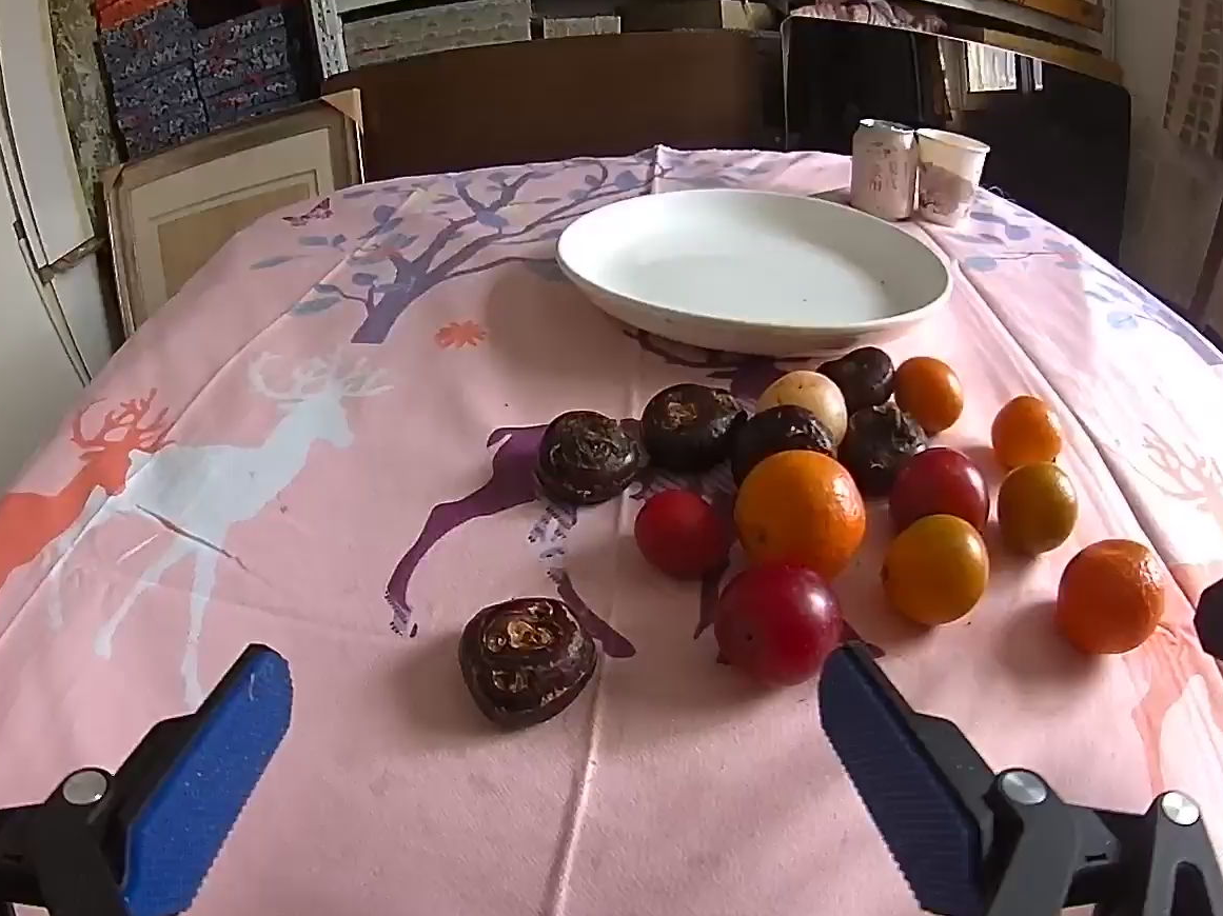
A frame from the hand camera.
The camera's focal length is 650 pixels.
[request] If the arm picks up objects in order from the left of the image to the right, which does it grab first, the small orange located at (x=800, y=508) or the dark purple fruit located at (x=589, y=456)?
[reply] The dark purple fruit
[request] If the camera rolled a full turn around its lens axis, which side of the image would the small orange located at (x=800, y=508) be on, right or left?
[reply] Right
